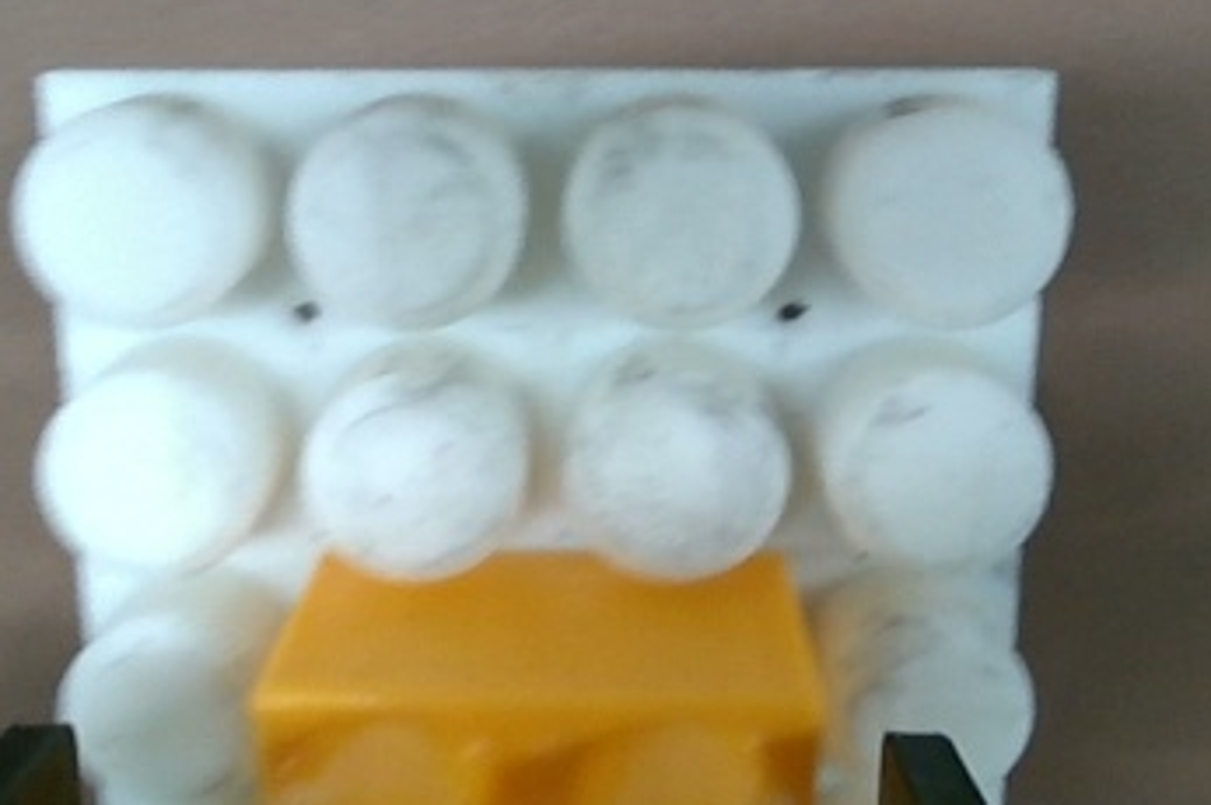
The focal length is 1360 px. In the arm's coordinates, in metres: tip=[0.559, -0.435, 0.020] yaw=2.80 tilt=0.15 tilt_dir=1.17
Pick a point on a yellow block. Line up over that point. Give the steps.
Yellow block: at (554, 750)
Spot straight below the gripper: (485, 762)
Error right in the image ~ 0.009 m
Error up in the image ~ 0.013 m
Image right, in the arm's axes = (cos(yaw), sin(yaw)) = (cos(2.80), sin(2.80)) = (-0.942, 0.335)
Image up, in the arm's axes = (-sin(yaw), cos(yaw)) = (-0.335, -0.942)
Move = error right * image right + error up * image up = 0.009 * (-0.942, 0.335) + 0.013 * (-0.335, -0.942) = (-0.013, -0.009) m
Target = tip + move = (0.559, -0.435) + (-0.013, -0.009) = (0.546, -0.444) m
Length of the move = sqrt((-0.013)**2 + (-0.009)**2) = 0.016 m
Already lined up (within 0.02 m)? 0.016 < 0.02, so yes
